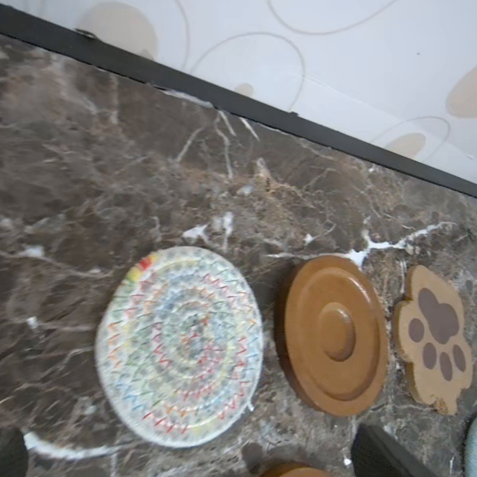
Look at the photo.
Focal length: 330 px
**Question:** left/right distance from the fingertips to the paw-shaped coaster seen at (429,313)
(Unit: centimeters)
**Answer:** 23.1 cm to the right

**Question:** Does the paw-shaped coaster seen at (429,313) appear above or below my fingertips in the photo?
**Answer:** above

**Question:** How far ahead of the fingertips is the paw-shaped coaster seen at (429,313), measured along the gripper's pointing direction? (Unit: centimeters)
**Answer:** 19.6 cm

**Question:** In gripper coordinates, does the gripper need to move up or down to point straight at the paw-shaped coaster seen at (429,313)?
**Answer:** down

